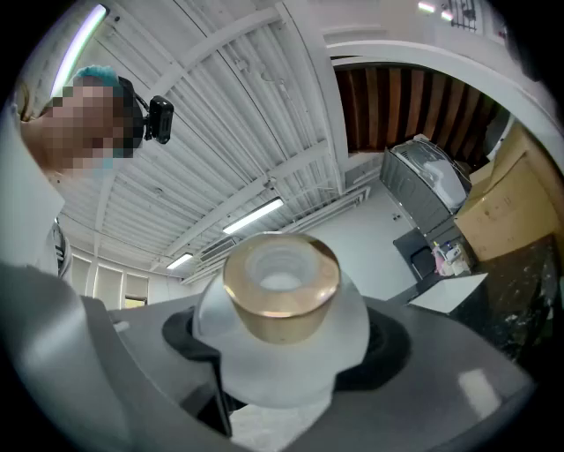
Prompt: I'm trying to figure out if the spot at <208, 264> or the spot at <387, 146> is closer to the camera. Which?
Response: The spot at <387, 146>.

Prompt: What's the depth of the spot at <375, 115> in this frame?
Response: About 4.1 feet.

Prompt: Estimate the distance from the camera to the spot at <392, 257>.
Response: About 7.2 feet.

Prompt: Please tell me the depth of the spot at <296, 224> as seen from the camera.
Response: About 9.4 feet.

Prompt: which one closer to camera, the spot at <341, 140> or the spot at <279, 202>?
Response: The spot at <341, 140>.

